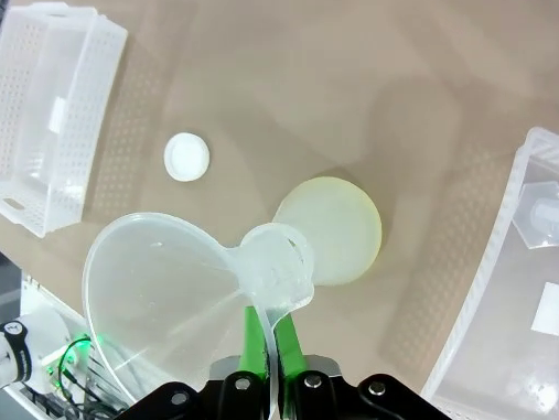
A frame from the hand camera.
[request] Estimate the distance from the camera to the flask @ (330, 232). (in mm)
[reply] roughly 384 mm
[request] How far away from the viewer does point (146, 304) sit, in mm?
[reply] roughly 176 mm
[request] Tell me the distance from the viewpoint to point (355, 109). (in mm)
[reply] roughly 377 mm
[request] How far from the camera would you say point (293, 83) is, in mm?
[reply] roughly 394 mm
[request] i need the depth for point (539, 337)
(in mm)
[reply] roughly 329 mm
